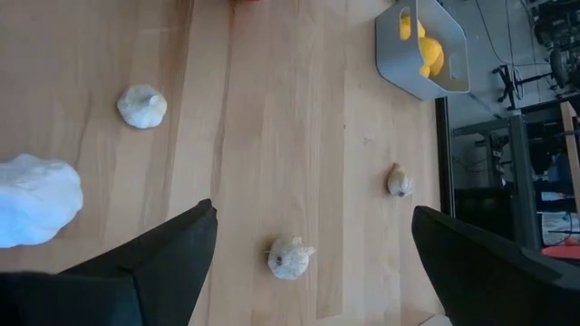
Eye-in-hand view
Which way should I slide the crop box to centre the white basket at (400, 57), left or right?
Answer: Right
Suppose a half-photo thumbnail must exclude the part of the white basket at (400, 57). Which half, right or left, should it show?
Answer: Left
